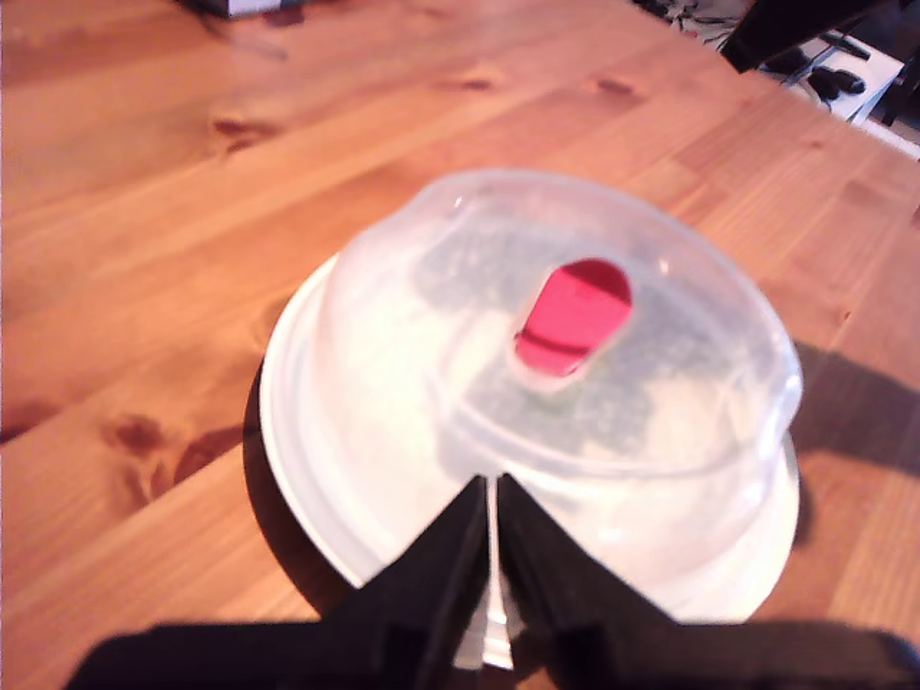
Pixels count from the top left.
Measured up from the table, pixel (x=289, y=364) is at 0.03 m.
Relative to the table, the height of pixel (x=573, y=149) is 0.00 m.
